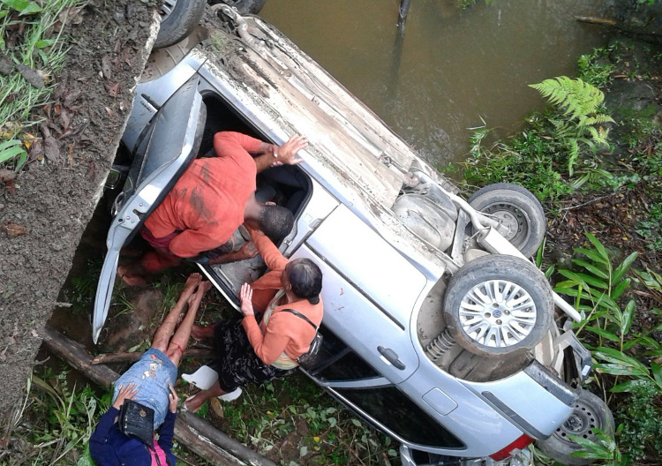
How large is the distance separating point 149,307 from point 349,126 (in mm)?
2252

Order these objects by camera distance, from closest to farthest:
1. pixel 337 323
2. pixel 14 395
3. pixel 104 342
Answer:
pixel 14 395 < pixel 337 323 < pixel 104 342

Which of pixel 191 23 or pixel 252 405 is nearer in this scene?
pixel 191 23

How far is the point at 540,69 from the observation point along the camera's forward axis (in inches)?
253

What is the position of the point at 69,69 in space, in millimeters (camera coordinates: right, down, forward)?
(-1483, -928, 3186)

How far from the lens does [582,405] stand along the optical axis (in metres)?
4.96

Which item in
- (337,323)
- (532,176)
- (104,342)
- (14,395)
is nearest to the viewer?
(14,395)

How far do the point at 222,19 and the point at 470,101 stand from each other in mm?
2954

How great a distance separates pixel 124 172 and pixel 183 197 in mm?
980

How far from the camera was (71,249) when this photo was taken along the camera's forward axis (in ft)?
10.8

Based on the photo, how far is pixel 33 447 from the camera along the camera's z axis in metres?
3.87

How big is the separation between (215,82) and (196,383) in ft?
8.28

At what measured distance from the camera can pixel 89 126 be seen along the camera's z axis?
3277 mm

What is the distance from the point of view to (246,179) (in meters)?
3.64

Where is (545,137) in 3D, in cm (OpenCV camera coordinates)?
(235, -105, 618)

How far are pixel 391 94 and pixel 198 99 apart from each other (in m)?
2.94

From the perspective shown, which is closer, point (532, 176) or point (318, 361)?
point (318, 361)

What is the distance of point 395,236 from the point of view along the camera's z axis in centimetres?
378

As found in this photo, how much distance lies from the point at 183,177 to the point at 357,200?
3.75 ft

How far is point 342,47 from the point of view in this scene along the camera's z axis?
594 cm

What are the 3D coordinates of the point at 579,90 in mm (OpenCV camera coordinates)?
(2529, -1451, 5723)

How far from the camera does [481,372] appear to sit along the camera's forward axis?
3939mm

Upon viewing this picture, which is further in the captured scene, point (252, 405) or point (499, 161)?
point (499, 161)
